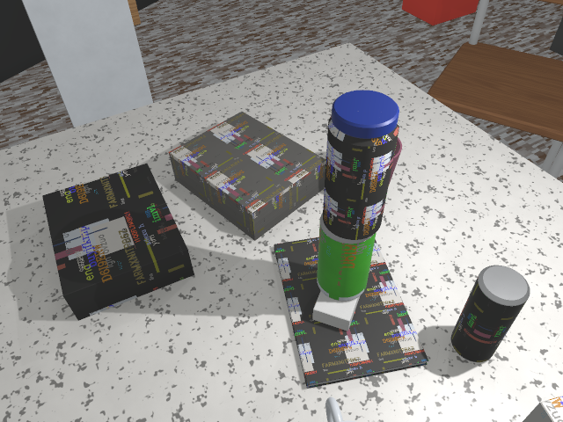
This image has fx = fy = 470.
> Depth reading at the can at x=343, y=265?
550 mm
> Which one's nearer, the box at x=114, y=241 or the point at x=191, y=403?
The point at x=191, y=403
> Looking at this photo, is the point at x=173, y=283 or the point at x=332, y=229 farther from where the picture was taken?
The point at x=173, y=283
> How far into the scene is the book at x=369, y=330, counting from the camera?
606 mm
